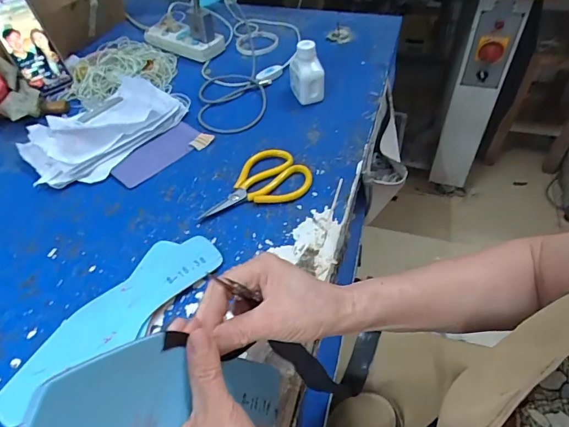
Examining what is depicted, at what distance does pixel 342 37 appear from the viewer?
2.777 ft

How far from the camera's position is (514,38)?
3.341ft

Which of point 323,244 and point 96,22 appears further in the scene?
point 96,22

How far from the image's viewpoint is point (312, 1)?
1.305 metres

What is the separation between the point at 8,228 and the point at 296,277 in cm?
44.6

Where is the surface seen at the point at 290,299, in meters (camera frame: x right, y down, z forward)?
(0.004, 0.064, 0.303)

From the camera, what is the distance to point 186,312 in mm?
452

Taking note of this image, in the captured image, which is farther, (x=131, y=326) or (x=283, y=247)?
(x=283, y=247)

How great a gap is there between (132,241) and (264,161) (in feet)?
0.710

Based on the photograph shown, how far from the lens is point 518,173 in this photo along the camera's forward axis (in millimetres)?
1495

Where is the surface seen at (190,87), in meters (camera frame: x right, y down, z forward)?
(-0.172, -0.231, 0.738)

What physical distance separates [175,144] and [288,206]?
0.725 feet

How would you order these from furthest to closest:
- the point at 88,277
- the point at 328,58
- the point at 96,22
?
1. the point at 96,22
2. the point at 328,58
3. the point at 88,277

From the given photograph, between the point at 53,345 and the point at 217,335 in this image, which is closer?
the point at 217,335

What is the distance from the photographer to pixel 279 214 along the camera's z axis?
21.15 inches

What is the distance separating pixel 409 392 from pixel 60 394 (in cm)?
42.0

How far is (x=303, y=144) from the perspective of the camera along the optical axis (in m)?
0.619

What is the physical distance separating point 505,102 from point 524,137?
328mm

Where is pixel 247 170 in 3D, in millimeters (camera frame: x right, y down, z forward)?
(-53, -62, 580)

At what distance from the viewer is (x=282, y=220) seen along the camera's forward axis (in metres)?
0.530

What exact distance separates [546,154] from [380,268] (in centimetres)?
79.9

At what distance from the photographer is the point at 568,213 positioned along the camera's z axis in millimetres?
1321

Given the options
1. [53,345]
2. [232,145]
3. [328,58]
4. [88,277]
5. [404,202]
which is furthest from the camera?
[404,202]
